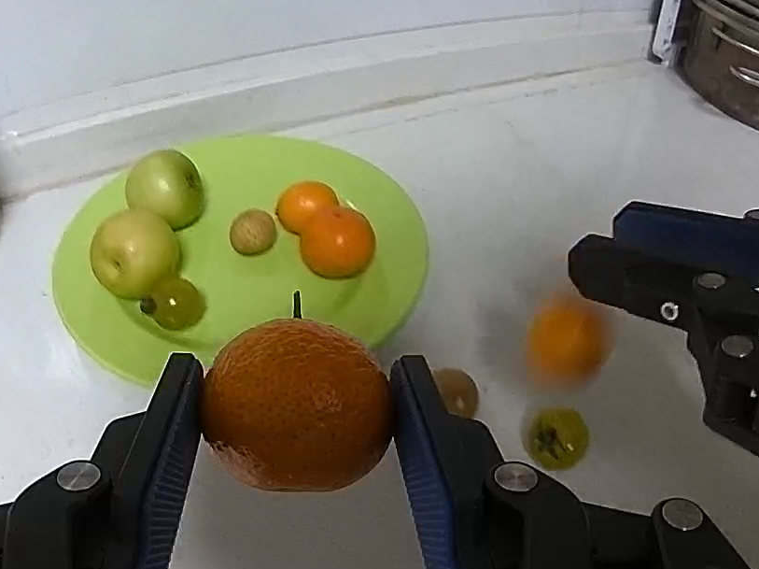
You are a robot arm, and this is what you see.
Input: Let's figure out how wide the small orange at <336, 244> is. [mm]
Output: I'd put it at 41 millimeters.
Input: What's the camera's distance to the brownish fruit at <294, 408>? [mm]
Output: I'd estimate 101 millimeters.
